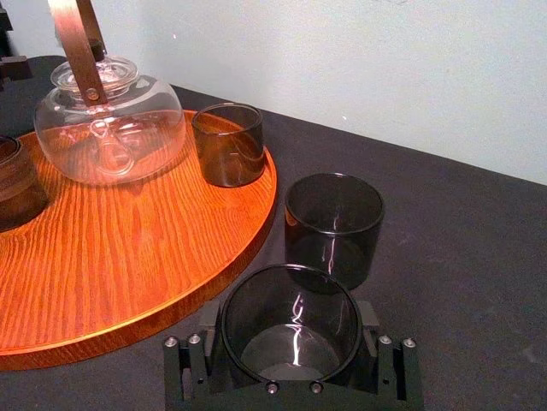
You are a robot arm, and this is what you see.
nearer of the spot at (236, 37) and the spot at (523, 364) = The spot at (523, 364).
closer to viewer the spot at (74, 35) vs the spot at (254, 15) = The spot at (74, 35).
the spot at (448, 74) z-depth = 33 centimeters.
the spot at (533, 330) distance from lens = 21 centimeters.
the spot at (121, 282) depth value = 24 centimeters.
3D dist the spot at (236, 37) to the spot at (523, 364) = 45 centimeters.
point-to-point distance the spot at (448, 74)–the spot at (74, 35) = 33 centimeters.
